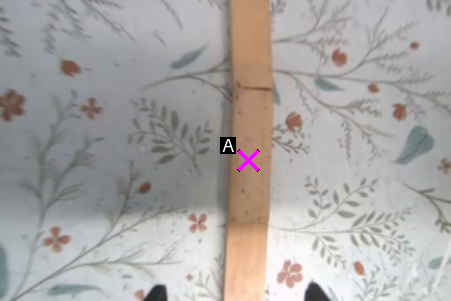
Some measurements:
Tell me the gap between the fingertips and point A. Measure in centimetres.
7.4

